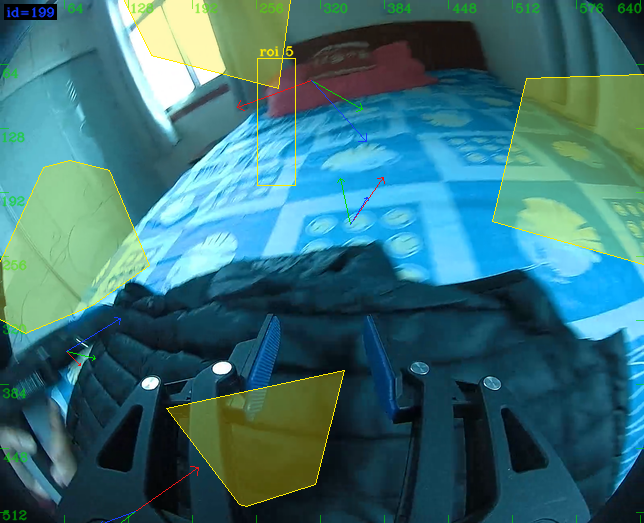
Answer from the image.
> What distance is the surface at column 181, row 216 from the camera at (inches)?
20.0 inches.
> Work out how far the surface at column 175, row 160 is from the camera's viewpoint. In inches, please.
Approximately 69.1 inches.
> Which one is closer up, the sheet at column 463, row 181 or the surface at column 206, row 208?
The nearer one is the sheet at column 463, row 181.
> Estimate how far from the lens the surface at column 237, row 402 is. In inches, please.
Its depth is about 2.4 inches.
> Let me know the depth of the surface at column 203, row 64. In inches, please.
It's 49.6 inches away.
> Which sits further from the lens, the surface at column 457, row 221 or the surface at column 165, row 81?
The surface at column 165, row 81 sits farther back.
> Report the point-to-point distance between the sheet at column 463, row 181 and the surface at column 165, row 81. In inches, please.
Best guess: 90.3 inches.
